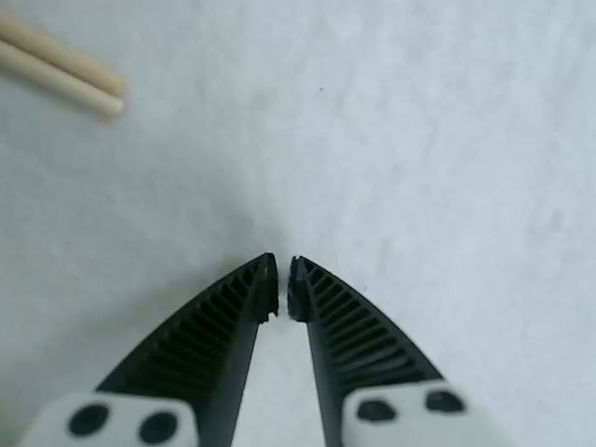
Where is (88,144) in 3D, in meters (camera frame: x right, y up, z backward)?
(-0.061, 0.022, -0.127)

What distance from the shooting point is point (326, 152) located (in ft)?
0.493

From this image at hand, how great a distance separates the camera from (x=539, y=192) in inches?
7.06

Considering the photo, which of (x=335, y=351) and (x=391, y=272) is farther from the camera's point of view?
(x=391, y=272)

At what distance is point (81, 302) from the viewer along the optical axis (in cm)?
13.5

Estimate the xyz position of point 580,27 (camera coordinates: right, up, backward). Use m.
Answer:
(0.119, 0.079, -0.174)

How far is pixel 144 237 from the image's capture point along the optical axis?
13.6 centimetres

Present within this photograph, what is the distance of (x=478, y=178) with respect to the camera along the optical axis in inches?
6.70

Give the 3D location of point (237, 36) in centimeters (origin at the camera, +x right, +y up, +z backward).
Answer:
(-1.8, 5.8, -13.6)

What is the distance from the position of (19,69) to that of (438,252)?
0.504ft

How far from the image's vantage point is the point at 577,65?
0.176 metres

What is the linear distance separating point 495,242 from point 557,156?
4.6 centimetres

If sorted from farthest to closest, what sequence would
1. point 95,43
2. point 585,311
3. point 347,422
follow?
1. point 585,311
2. point 95,43
3. point 347,422

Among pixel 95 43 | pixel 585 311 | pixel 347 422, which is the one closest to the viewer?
pixel 347 422

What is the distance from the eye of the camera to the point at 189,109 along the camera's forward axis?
0.440 feet

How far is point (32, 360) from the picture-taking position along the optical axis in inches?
5.28

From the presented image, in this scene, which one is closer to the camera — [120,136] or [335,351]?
[335,351]

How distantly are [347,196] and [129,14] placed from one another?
91 mm

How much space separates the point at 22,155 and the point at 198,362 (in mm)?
83

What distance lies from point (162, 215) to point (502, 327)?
0.148 m

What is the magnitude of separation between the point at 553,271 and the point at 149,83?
0.180 metres

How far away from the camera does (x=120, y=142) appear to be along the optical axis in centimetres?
12.9

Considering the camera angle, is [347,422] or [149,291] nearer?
[347,422]
